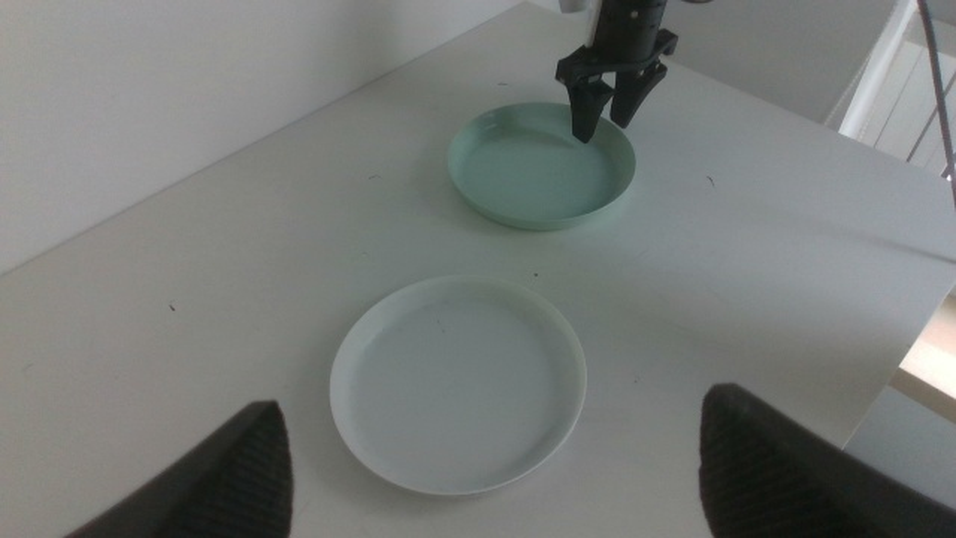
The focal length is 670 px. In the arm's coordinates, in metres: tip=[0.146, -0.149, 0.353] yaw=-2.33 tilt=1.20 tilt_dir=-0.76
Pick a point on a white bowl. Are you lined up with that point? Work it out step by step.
White bowl: pixel (454, 384)
Where the gripper would land if lowered vertically: below the image
Error right in the image ≈ -0.028 m
Error up in the image ≈ 0.250 m
Image right, in the arm's axes = (cos(yaw), sin(yaw)) = (cos(-2.33), sin(-2.33)) = (-0.688, -0.725)
Image up, in the arm's axes = (-sin(yaw), cos(yaw)) = (0.725, -0.688)
Move = error right × image right + error up × image up = -0.028 × (-0.688, -0.725) + 0.250 × (0.725, -0.688) = (0.201, -0.152) m
Goal = tip + move = (0.146, -0.149) + (0.201, -0.152) = (0.347, -0.301) m
Distance to move = √(0.201² + (-0.152)²) = 0.252 m
Lined up (within 0.02 m)? 0.252 ≥ 0.02, so no
